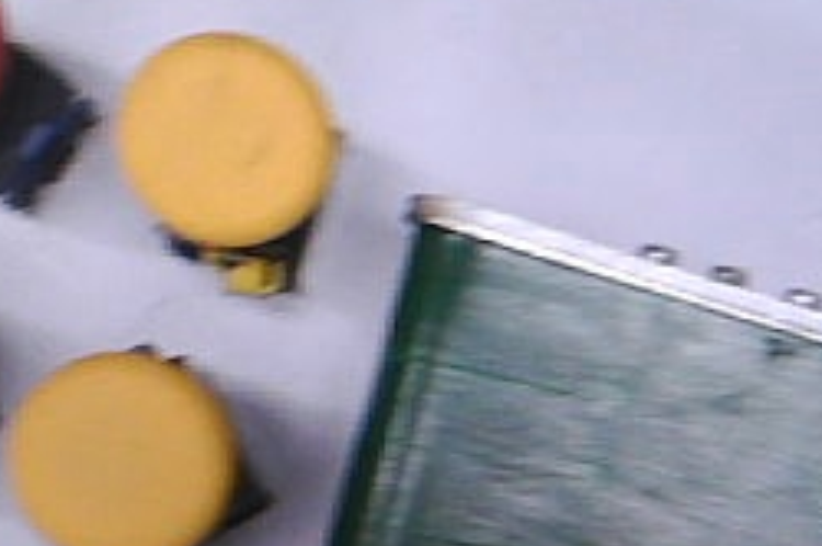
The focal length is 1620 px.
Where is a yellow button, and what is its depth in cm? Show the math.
Pixel: (225, 133)
Edges: (149, 60), (305, 216)
Size in the image = √((305 − 149)² + (216 − 60)²) = 221 px
Actual size ≈ 3.8 cm
Depth = focal length × actual size / size in the image = 1620 × 3.8 / 221 = 27.9 cm
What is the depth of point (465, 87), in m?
0.359
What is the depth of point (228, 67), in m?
0.281
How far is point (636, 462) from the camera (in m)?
0.287
